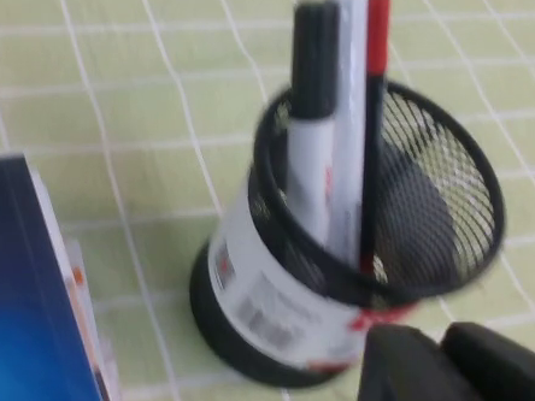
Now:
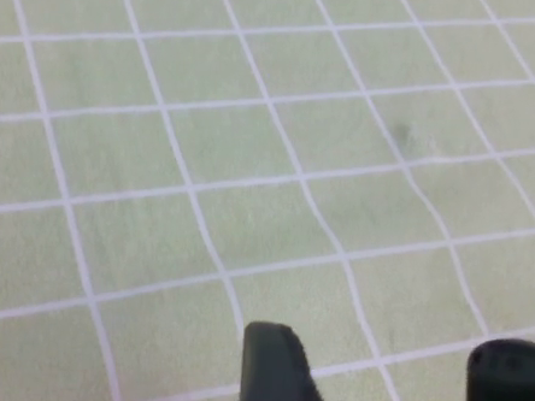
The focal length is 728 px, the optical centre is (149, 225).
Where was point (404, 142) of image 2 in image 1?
hidden
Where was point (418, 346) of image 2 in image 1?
hidden
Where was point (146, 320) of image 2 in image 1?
[124, 100]
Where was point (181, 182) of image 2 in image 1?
[148, 22]
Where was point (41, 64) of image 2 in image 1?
out of view
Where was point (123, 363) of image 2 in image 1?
[109, 121]
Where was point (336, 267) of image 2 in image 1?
[252, 77]
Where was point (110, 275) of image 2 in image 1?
[100, 73]
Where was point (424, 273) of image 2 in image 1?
hidden
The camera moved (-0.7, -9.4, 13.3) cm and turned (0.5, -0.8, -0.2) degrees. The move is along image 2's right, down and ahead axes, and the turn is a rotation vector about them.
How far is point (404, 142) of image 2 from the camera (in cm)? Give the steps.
In image 1: hidden, so can't triangulate
Depth by eye ≈ 31.5 cm
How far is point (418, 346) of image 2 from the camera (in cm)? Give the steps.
In image 1: hidden, so can't triangulate
Depth by eye ≈ 26.3 cm
